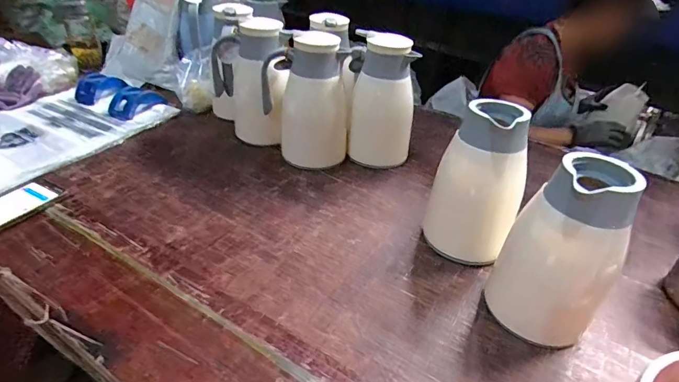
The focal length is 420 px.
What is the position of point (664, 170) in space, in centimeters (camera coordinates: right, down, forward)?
(132.3, -8.2, 170.2)

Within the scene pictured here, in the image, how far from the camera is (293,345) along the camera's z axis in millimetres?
513

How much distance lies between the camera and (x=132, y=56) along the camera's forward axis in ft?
3.70

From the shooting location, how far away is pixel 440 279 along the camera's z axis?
0.62 m

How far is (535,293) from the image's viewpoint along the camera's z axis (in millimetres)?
536

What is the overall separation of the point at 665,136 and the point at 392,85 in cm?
152.2

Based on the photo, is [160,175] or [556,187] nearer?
[556,187]

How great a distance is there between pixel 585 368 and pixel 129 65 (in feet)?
3.96

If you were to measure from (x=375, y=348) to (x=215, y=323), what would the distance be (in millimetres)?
204

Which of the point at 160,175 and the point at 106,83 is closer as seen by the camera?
the point at 160,175

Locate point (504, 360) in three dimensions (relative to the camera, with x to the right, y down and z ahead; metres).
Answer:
(0.208, 0.214, 0.525)

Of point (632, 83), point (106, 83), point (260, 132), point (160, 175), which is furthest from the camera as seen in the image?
point (632, 83)

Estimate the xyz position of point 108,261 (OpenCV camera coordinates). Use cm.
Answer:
(-32.9, 10.1, 59.4)

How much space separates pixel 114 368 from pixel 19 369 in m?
0.53

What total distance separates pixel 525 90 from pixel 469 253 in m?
0.90

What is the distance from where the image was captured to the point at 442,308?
0.58 metres

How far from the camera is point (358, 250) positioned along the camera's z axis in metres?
0.67

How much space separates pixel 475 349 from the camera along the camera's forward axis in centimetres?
53.5

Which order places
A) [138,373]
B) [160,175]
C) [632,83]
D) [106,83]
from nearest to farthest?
[138,373]
[160,175]
[106,83]
[632,83]

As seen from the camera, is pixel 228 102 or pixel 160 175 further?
pixel 228 102

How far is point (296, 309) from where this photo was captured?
1.834 ft

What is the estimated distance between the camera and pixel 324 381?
1.582 feet

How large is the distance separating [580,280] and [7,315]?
0.91 meters
